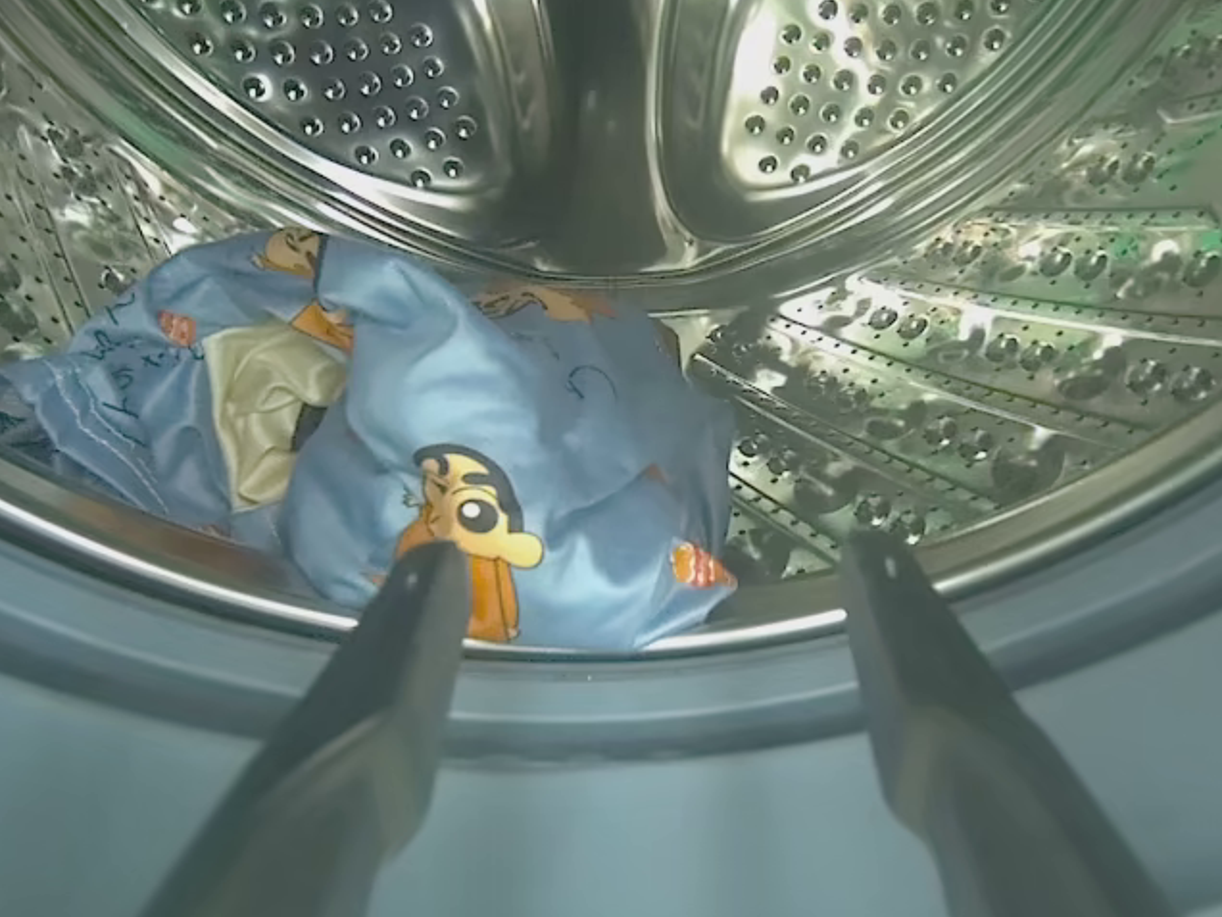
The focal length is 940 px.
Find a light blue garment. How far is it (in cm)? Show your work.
Location: (521, 439)
Endpoints: (317, 589), (390, 253)
Size in pixels = √((390 - 317)² + (589 - 253)²) = 344 px
Real size ≈ 7.5 cm
Depth = focal length · real size / size in pixels = 940 · 7.5 / 344 = 20.5 cm
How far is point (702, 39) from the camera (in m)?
0.391
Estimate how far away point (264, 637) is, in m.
0.195
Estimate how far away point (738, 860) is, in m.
0.182
